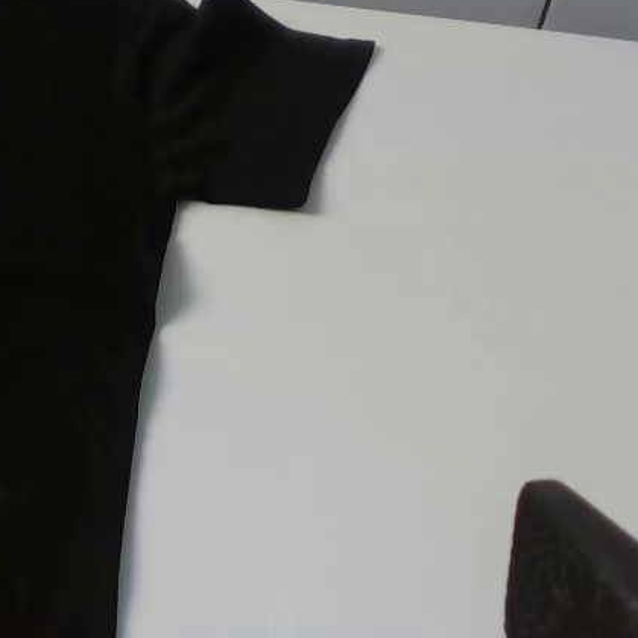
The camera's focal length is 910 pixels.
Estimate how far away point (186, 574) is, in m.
0.378
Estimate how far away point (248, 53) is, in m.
0.607
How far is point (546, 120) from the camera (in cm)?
58.1
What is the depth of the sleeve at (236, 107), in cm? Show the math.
Real size ≈ 13.4 cm
Edge pixels: (134, 68), (327, 142)
Size in pixels = √((327 − 134)² + (142 − 68)²) = 207 px
Distance from the camera = focal length × real size / size in pixels = 910 × 13.4 / 207 = 58.9 cm
